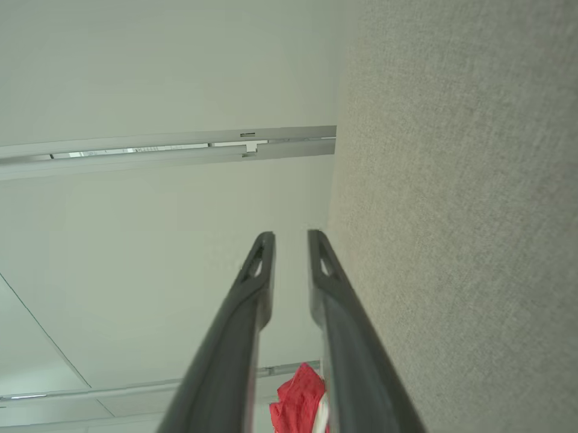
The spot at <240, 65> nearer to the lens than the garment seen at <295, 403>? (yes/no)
no

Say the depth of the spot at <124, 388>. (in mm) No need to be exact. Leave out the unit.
1215

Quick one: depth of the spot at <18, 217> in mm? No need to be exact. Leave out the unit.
739

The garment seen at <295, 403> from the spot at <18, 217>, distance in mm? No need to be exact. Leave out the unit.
823

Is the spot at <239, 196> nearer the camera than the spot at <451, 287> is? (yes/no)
no

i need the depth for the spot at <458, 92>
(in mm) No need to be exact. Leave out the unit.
158

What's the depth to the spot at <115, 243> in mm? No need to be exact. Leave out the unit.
822

